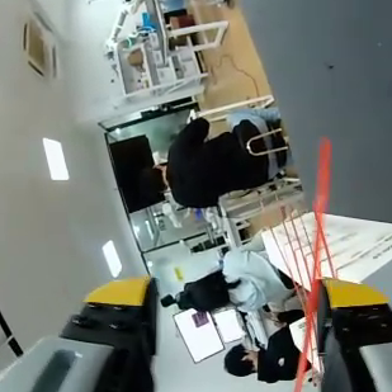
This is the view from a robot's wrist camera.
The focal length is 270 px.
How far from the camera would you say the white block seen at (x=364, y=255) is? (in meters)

around 0.23 m

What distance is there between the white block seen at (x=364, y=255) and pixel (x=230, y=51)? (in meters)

around 3.14 m

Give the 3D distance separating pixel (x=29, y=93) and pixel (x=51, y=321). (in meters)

around 2.74 m

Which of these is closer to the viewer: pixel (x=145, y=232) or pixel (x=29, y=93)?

pixel (x=29, y=93)

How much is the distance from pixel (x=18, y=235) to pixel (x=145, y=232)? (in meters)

around 3.77 m

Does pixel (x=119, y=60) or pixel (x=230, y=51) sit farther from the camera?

pixel (x=119, y=60)

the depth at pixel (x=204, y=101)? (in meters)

around 5.15 m

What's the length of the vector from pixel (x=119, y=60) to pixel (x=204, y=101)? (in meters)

around 1.90 m

